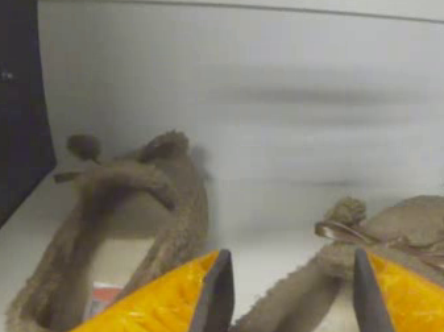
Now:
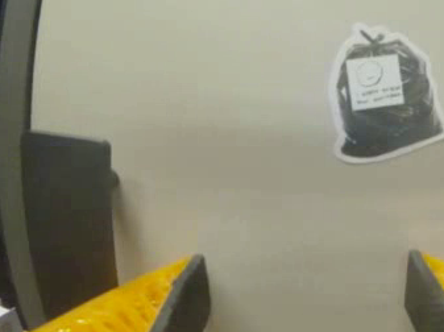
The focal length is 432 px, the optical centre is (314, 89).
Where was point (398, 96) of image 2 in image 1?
out of view
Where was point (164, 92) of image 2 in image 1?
out of view
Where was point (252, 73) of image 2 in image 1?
out of view
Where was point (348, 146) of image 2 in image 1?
out of view
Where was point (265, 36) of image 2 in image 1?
out of view
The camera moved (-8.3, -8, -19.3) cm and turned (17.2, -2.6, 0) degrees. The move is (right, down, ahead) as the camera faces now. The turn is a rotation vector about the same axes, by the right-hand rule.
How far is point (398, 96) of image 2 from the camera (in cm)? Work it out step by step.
In image 1: out of view, so can't triangulate
Estimated depth ≈ 15.5 cm
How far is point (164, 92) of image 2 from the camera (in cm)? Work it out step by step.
In image 1: out of view, so can't triangulate
Estimated depth ≈ 15.7 cm
